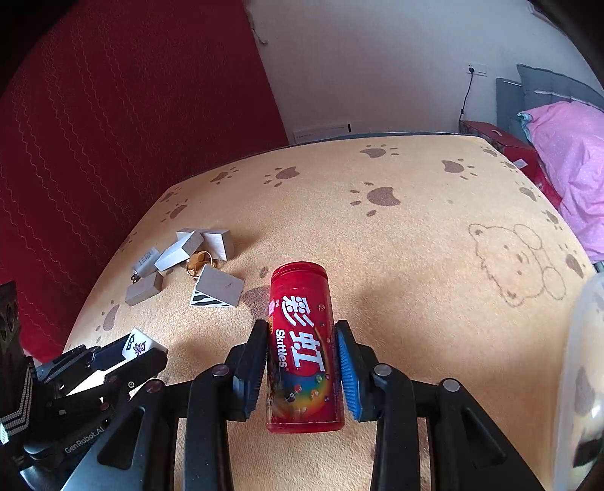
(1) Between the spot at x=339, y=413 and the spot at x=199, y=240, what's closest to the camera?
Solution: the spot at x=339, y=413
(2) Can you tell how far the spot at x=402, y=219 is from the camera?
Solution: 21.8 centimeters
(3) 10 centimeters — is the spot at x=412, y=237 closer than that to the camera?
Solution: no
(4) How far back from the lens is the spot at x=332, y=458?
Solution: 10.3 centimeters
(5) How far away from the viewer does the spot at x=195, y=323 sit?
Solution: 19.7 centimeters
